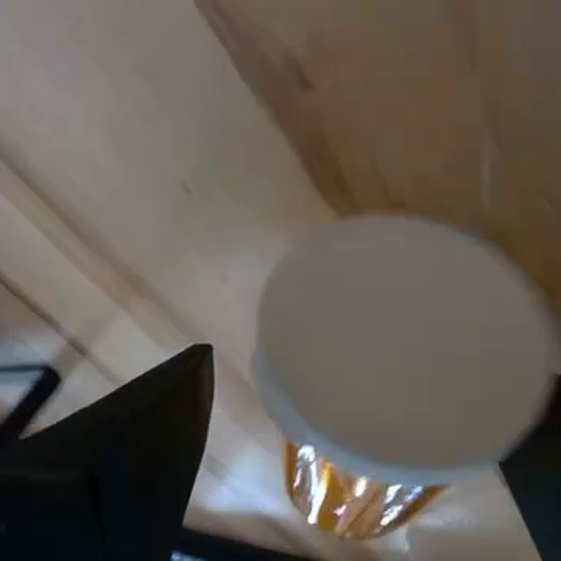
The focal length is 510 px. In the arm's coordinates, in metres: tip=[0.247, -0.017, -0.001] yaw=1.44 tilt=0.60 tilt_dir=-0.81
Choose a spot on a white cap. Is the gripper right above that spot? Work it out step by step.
White cap: at (404, 357)
Going straight down, the gripper lands at: (378, 320)
Gap right in the picture ~ 0.012 m
Gap up in the picture ~ 0.032 m (measured in the arm's xy plane; from this camera angle, the point appears below the landing spot)
Picture right, in the arm's axes = (cos(yaw), sin(yaw)) = (cos(1.44), sin(1.44)) = (0.130, 0.991)
Picture up, in the arm's axes = (-sin(yaw), cos(yaw)) = (-0.991, 0.130)
Move = gap right * picture right + gap up * picture up = 0.012 * (0.130, 0.991) + 0.032 * (-0.991, 0.130) = (-0.030, 0.016) m
Target = tip + move = (0.247, -0.017) + (-0.030, 0.016) = (0.217, -0.001) m
Length of the move = sqrt((-0.030)**2 + 0.016**2) = 0.034 m
Lined up (within 0.02 m)? 0.034 >= 0.02, so no
